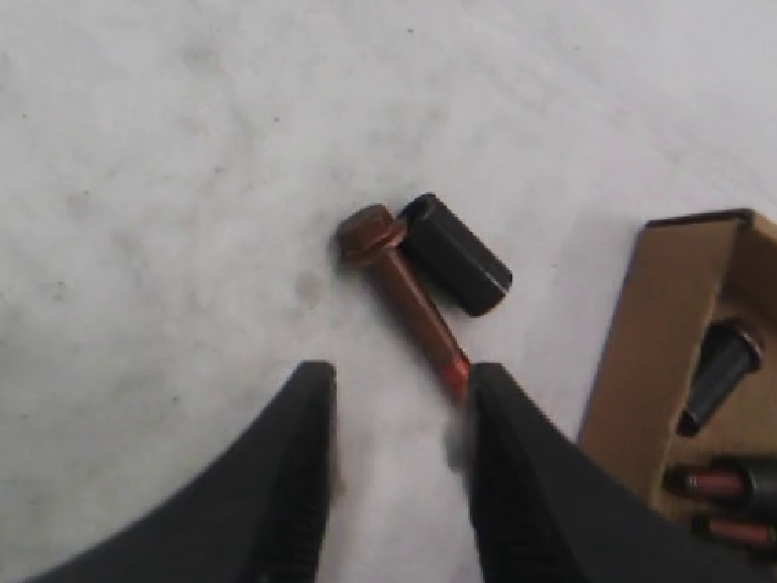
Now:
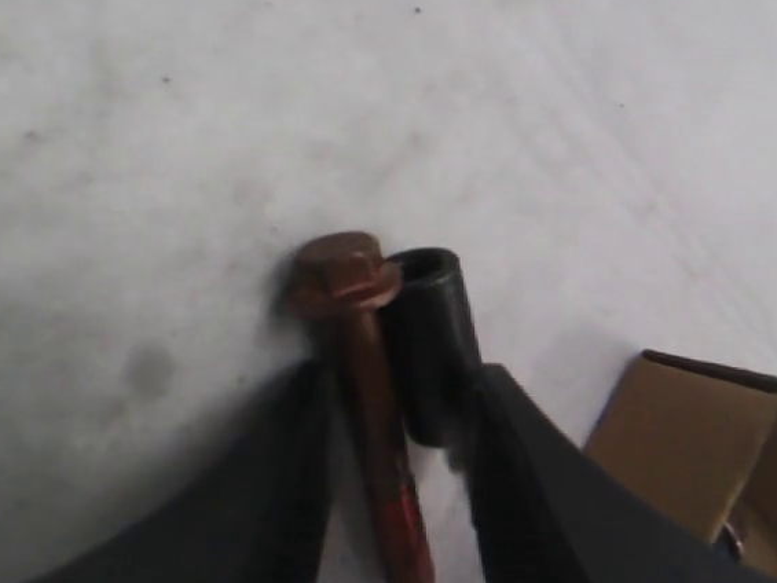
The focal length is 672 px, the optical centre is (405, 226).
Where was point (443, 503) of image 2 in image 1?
[519, 352]
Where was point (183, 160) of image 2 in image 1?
[295, 163]
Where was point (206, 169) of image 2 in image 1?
[310, 166]
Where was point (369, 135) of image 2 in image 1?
[402, 119]
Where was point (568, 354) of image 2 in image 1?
[585, 235]
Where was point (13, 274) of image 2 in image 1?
[224, 250]
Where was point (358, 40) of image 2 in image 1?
[378, 61]
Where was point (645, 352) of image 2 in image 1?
[648, 223]
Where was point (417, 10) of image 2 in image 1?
[410, 30]
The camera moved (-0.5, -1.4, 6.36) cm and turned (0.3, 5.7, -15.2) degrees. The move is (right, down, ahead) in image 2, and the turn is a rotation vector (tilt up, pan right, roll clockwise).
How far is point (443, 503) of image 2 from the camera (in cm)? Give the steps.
Match in image 1: (519, 352)
Lens distortion: small
With the camera's turn undone = (519, 352) rotated by (-0.3, -5.7, 15.2) degrees = (415, 371)
Shift in y = 371 − 503 = -132 px
Pixels from centre = 371 − 226 = 145 px
Depth = (focal length × move down − pixels from centre × move ahead) / shift = (672 × (-1.4) − 145 × 6.36) / (-132) = (-940.8 − 922.2) / (-132) = -1863 / (-132) = 14.1 cm
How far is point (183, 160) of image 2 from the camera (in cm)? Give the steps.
Match in image 1: (295, 163)
Lens distortion: small
With the camera's turn undone = (295, 163) rotated by (-0.3, -5.7, 15.2) degrees = (246, 129)
Shift in x = 246 − 183 = 63 px
Pixels from centre = 246 − 405 = -159 px
Depth = (focal length × move right − pixels from centre × move ahead) / shift = (672 × (-0.5) − (-159) × 6.36) / 63 = (-336 − (-1011.24)) / 63 = 675.24 / 63 = 10.7 cm
